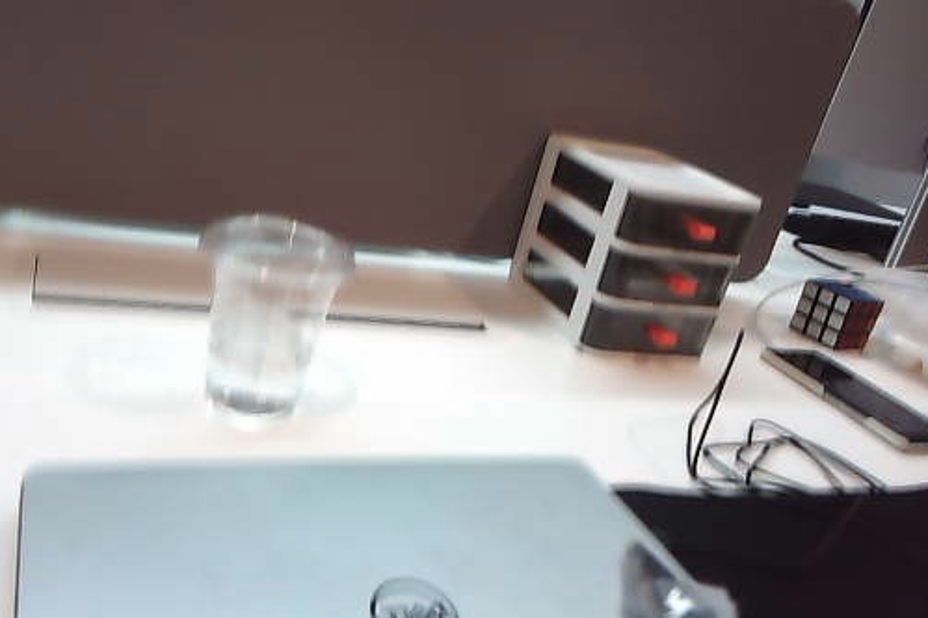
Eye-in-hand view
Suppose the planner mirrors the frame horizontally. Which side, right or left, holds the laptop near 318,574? right
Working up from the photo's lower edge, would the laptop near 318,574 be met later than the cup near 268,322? no
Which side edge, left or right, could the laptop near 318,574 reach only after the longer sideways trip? right
